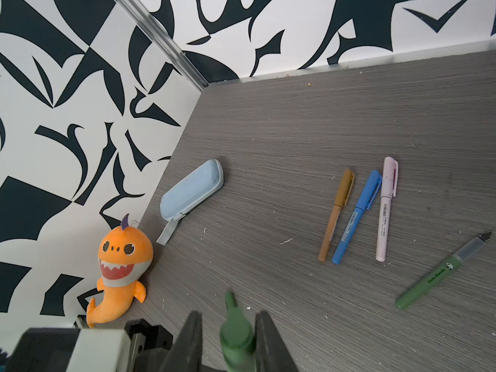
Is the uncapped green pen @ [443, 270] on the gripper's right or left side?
For alignment with the uncapped green pen @ [443, 270], the direction of travel is right.
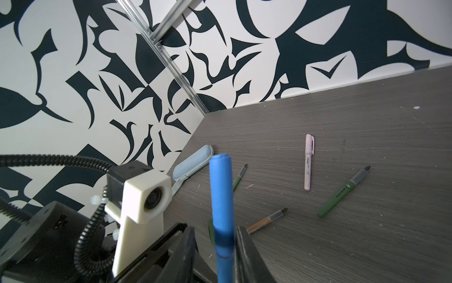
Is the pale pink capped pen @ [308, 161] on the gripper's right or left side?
For alignment with the pale pink capped pen @ [308, 161], the direction of travel is right.
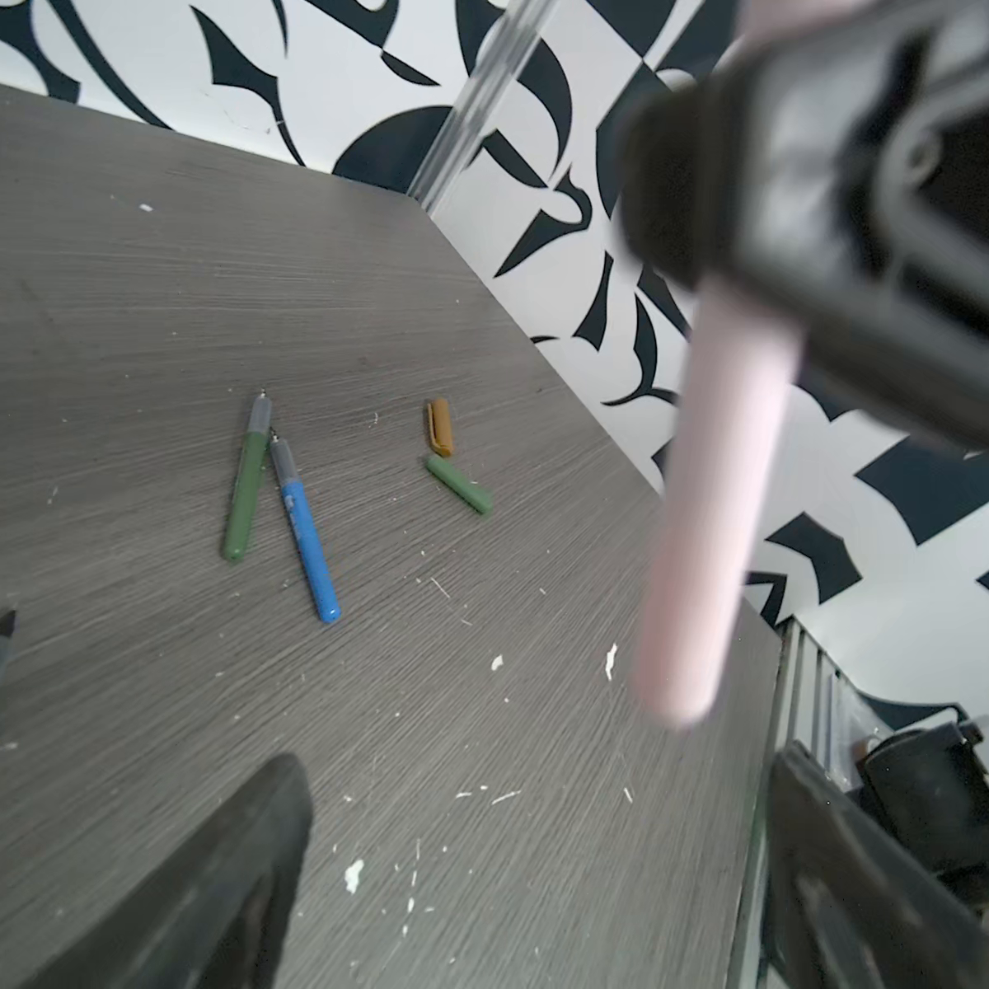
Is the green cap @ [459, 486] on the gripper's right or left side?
For alignment with the green cap @ [459, 486], the direction of travel is left.
